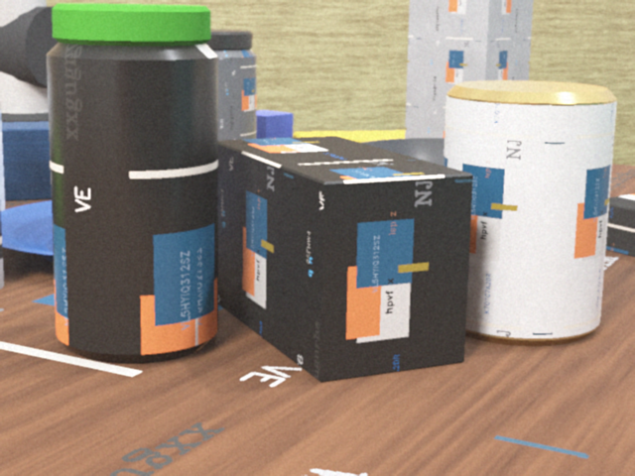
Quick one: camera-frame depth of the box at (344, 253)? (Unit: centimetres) 42.4 cm
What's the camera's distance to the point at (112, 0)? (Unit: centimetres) 300.5 cm
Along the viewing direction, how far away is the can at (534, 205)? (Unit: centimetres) 46.5 cm
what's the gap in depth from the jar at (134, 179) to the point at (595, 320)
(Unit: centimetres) 6.5 cm
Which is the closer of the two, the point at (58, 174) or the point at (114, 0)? the point at (58, 174)
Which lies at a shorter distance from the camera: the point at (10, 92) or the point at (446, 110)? the point at (446, 110)
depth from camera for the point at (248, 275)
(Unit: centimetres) 49.5 cm
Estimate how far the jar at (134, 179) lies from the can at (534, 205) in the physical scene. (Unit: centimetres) 16.6 cm
